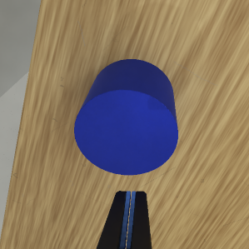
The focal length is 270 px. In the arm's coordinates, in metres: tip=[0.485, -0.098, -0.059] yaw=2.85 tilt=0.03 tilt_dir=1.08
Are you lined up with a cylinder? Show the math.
Cylinder: at (128, 119)
Where the gripper would land: (136, 147)
Error right in the image ~ -0.004 m
Error up in the image ~ 0.019 m
Image right, in the arm's axes = (cos(yaw), sin(yaw)) = (cos(2.85), sin(2.85)) = (-0.958, 0.287)
Image up, in the arm's axes = (-sin(yaw), cos(yaw)) = (-0.287, -0.958)
Move = error right * image right + error up * image up = -0.004 * (-0.958, 0.287) + 0.019 * (-0.287, -0.958) = (-0.002, -0.019) m
Target = tip + move = (0.485, -0.098) + (-0.002, -0.019) = (0.483, -0.117) m
Distance to move = sqrt((-0.002)**2 + (-0.019)**2) = 0.019 m
Lined up (within 0.02 m)? 0.019 < 0.02, so yes
